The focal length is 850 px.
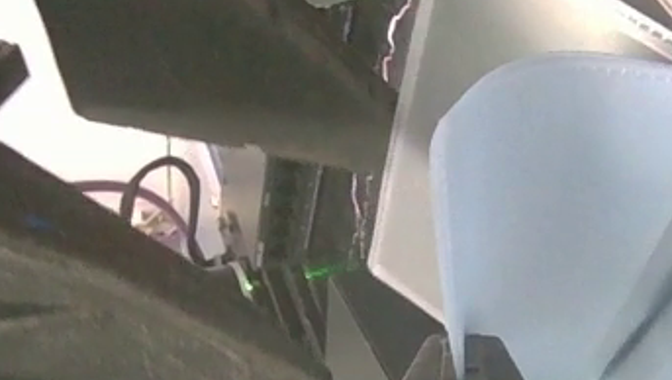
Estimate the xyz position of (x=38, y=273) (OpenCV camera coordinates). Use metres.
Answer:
(-0.037, 0.011, 0.115)

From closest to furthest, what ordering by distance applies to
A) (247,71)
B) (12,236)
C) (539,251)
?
1. (12,236)
2. (539,251)
3. (247,71)

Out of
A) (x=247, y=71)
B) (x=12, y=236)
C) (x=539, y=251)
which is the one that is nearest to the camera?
(x=12, y=236)

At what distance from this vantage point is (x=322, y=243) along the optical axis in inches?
14.70

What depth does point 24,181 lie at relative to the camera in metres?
0.113

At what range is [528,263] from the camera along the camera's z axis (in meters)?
0.134

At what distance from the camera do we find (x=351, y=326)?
269 millimetres

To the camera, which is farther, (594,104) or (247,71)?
(247,71)

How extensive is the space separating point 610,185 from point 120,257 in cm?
6.9

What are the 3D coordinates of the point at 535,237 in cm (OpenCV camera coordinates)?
(3.2, 0.8, 13.1)

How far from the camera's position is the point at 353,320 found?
26.6cm

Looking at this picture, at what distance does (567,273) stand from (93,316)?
0.071m

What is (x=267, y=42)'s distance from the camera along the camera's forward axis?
0.532ft

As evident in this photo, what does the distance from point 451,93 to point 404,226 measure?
0.118ft

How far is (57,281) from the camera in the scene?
0.116m

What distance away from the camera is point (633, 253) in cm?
12.8

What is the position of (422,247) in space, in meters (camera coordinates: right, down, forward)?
(0.018, 0.012, 0.175)

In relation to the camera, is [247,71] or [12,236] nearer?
[12,236]

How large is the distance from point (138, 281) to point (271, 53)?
6.3 cm

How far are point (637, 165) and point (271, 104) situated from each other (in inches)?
3.04

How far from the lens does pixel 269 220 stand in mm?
374

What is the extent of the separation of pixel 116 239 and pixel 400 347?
148 millimetres
